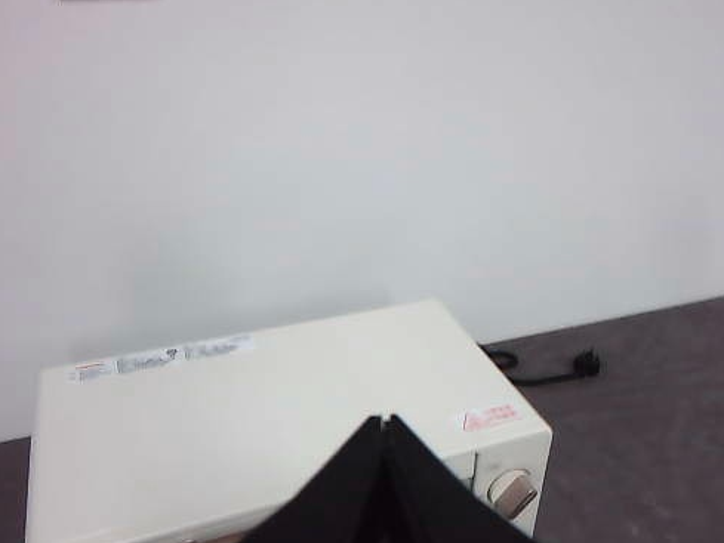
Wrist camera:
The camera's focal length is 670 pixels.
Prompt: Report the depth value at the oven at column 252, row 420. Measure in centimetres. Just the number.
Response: 50.0

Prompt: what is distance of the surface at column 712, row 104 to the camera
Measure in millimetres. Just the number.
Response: 898

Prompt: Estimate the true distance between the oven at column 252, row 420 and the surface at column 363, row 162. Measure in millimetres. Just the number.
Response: 370

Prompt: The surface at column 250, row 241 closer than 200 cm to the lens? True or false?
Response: True.

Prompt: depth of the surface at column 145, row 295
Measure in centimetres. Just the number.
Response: 75.7

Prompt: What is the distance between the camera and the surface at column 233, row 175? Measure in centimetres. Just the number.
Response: 72.8

